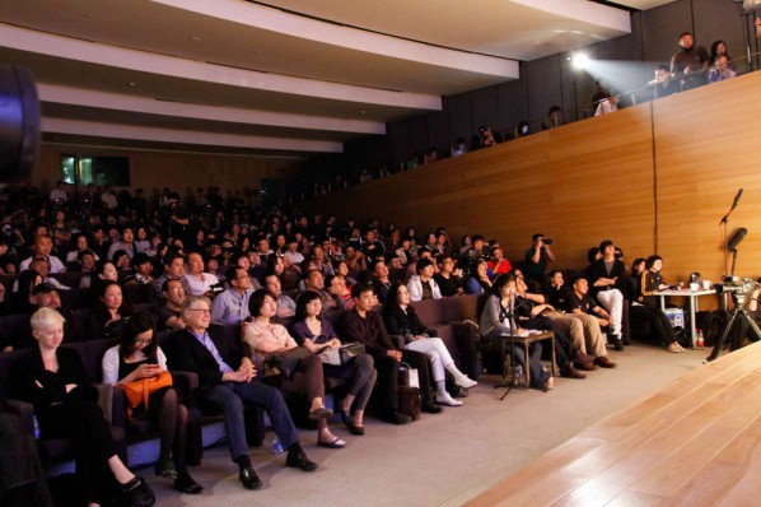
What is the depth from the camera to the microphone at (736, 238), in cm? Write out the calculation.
Opposite edges: (744, 227), (728, 251)
True size parallel to the image plane ≈ 32.1 cm
Apparent size = sqrt((744 - 728)^2 + (251 - 227)^2) = 29 px
Focal length ≈ 670 px
Distance = focal length * true size / apparent size = 670 * 32.1 / 29 = 741.6 cm
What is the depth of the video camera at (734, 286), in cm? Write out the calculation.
Opposite edges: (713, 284), (760, 286)
True size parallel to the image plane ≈ 42.8 cm
Apparent size = sqrt((760 - 713)^2 + (286 - 284)^2) = 47 px
Distance = focal length * true size / apparent size = 670 * 42.8 / 47 = 610.1 cm
